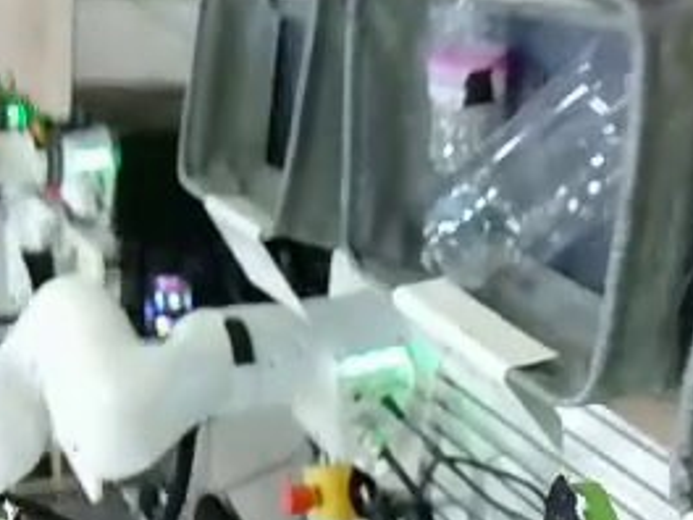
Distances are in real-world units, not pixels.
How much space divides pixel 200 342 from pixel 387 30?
42.5 cm

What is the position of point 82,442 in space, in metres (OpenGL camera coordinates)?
(-0.250, -0.174, -0.879)

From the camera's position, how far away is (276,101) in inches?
37.79

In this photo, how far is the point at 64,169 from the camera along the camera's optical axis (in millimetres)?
2044

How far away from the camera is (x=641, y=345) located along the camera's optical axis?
0.49 meters

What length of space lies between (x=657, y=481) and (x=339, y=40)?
16.95 inches

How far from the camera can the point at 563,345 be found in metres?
0.59

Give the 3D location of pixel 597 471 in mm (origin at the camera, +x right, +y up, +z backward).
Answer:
(220, -180, -801)

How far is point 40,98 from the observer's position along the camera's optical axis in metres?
2.04

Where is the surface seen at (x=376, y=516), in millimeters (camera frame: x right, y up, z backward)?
(38, -295, -1085)

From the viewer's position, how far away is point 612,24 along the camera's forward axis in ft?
1.81

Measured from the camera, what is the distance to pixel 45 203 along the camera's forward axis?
222.9 centimetres

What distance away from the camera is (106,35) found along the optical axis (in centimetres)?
255.7

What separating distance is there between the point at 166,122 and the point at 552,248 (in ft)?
5.48

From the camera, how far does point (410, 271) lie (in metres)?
0.69

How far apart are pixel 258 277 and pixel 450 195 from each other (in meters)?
0.27

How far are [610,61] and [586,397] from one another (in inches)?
8.02
